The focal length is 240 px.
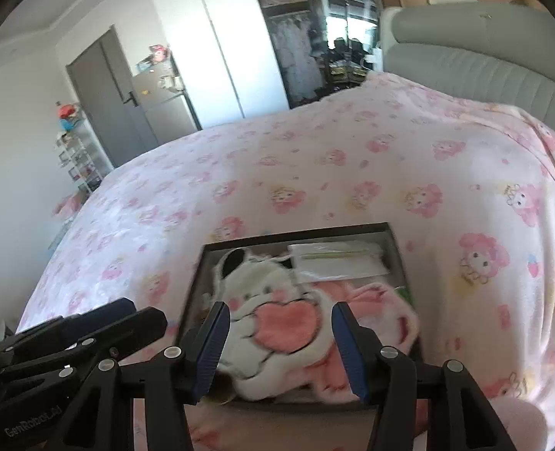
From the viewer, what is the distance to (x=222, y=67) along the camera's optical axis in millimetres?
1545

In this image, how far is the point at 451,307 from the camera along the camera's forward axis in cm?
23.1

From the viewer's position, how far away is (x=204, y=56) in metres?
1.465

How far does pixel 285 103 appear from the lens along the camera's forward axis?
1780mm

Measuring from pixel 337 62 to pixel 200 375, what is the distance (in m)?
2.110

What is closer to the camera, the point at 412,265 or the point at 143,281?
the point at 412,265

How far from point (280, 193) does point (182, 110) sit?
1.787 m

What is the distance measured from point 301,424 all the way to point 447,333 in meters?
0.228

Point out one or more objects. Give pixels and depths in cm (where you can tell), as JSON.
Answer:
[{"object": "grey door", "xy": [106, 96], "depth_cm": 189.1}, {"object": "bed", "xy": [321, 181], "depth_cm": 58.1}, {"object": "tall white wardrobe", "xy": [221, 46], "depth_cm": 142.4}, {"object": "open closet", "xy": [321, 43], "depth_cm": 144.7}, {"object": "grey padded headboard", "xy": [486, 66]}]

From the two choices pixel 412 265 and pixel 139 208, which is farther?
pixel 139 208

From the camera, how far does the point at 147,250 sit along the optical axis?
0.570 meters

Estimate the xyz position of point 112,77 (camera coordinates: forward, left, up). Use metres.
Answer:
(1.759, 1.810, 1.685)

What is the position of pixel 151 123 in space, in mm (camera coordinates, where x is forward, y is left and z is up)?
(1914, 1214, 1006)

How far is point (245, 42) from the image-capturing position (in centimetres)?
141.6

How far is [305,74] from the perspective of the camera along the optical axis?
5.330 ft

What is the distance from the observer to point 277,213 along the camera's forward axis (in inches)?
20.96

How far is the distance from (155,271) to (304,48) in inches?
73.13
